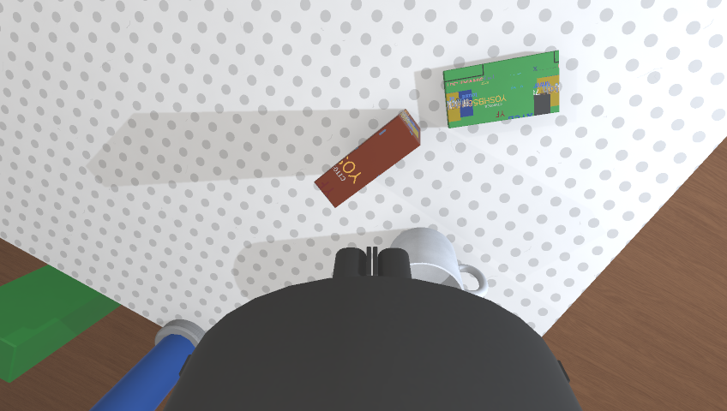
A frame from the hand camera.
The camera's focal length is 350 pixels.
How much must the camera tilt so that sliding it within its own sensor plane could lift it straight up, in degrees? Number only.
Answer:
70
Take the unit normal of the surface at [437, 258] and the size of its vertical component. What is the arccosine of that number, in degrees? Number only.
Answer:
89
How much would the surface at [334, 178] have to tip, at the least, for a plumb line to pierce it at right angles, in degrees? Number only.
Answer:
0
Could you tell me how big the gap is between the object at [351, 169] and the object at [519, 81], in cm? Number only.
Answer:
3
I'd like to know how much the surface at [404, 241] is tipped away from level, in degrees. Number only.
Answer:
89
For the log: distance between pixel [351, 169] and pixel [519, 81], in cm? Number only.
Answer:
22
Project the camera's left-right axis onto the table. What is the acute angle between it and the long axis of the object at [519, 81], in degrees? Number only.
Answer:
9
